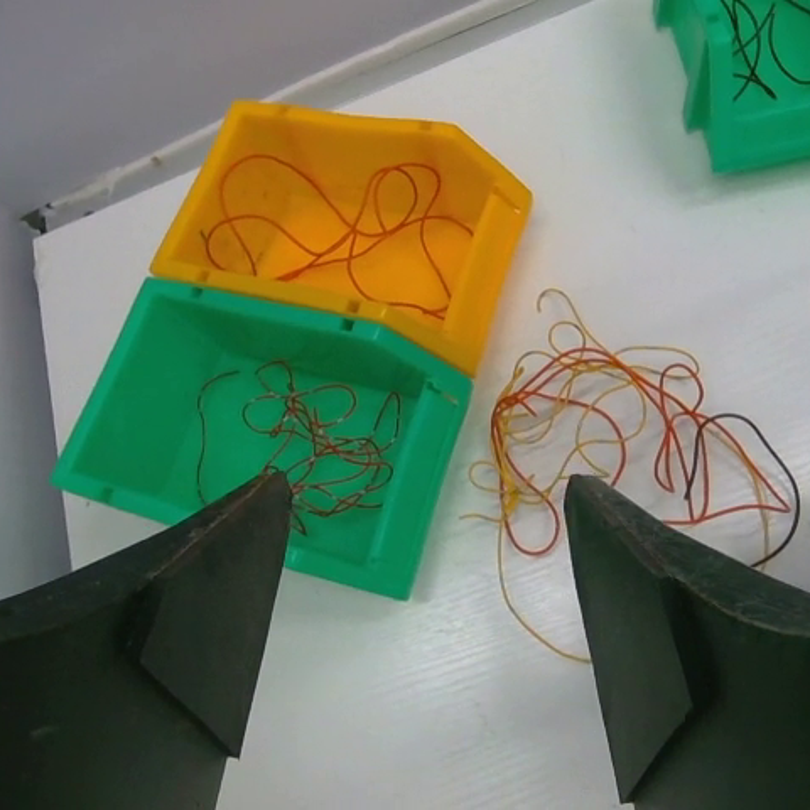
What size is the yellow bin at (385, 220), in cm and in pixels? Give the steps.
Real size ≈ 18.1 cm
Edges: (203, 168), (509, 265)
Size in pixels = √((509 - 203)² + (265 - 168)²) = 321 px
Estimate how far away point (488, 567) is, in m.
0.348
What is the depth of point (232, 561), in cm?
11.1
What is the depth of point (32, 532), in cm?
40.9
